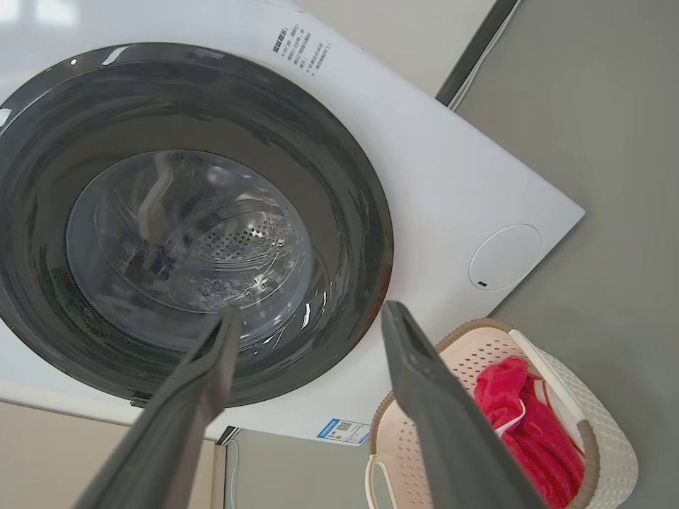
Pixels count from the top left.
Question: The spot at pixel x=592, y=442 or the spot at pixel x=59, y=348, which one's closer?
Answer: The spot at pixel x=592, y=442.

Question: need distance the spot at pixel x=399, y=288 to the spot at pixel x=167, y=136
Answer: Approximately 0.373 m.

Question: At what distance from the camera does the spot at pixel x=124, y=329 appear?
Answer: Approximately 0.492 m.

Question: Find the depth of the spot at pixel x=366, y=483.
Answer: Approximately 0.490 m.

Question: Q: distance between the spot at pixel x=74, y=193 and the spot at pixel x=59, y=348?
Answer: Approximately 0.236 m.

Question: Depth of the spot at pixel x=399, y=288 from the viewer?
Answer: Approximately 0.542 m.

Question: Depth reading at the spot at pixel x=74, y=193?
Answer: Approximately 0.367 m.

